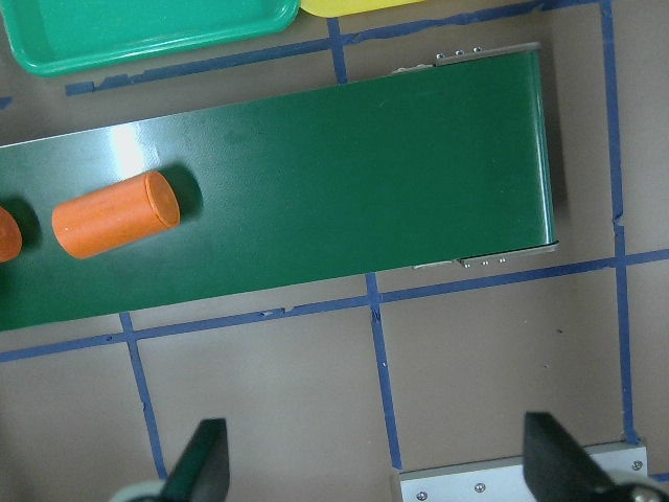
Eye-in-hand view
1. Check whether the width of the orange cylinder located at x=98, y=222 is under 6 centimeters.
Yes.
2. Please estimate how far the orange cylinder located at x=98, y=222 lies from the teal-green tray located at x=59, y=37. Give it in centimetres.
19.4
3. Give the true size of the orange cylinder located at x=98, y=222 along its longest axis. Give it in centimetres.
9.2
